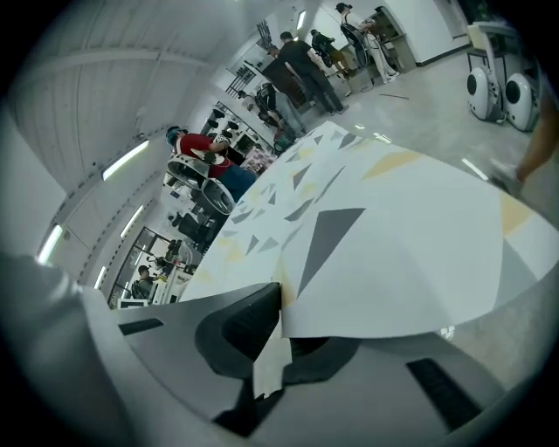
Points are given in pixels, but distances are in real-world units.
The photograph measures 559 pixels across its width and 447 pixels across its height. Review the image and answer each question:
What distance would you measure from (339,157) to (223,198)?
1.43 meters

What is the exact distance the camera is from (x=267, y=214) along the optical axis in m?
0.45

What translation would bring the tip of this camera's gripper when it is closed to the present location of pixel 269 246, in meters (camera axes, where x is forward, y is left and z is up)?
(0.240, 0.027, -0.021)

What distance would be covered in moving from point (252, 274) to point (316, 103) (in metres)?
3.64

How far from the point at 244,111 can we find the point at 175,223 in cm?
303.4

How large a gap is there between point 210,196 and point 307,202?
1.46 meters

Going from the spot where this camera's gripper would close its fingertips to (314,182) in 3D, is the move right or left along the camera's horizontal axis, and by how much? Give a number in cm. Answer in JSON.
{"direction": "right", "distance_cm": 9.3}

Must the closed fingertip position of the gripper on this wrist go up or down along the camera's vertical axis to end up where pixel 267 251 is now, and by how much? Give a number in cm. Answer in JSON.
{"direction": "down", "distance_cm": 3.2}

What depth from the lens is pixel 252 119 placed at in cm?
278.3

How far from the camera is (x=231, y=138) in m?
2.60

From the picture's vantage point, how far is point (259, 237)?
404mm

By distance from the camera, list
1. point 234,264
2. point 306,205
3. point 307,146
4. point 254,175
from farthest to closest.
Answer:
1. point 254,175
2. point 307,146
3. point 234,264
4. point 306,205

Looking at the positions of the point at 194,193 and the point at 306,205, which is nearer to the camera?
the point at 306,205

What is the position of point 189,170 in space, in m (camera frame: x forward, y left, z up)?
(1.218, 1.008, 0.525)

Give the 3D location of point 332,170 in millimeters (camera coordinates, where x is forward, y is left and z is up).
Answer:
(314, -127, 123)

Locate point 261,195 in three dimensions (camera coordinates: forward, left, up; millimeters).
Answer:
(573, 90, 101)

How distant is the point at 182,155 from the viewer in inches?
41.75

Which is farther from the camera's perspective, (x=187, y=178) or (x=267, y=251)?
(x=187, y=178)

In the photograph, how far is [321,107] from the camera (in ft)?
8.01

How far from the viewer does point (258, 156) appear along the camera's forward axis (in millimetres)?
1706

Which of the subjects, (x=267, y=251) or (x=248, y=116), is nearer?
(x=267, y=251)

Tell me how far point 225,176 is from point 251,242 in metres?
1.20

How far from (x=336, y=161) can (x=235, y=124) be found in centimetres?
299.9

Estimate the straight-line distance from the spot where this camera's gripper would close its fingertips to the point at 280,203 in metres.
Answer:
0.33

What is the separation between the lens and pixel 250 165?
5.478 feet

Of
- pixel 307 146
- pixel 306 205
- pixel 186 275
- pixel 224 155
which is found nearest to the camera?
pixel 306 205

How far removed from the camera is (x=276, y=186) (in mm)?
515
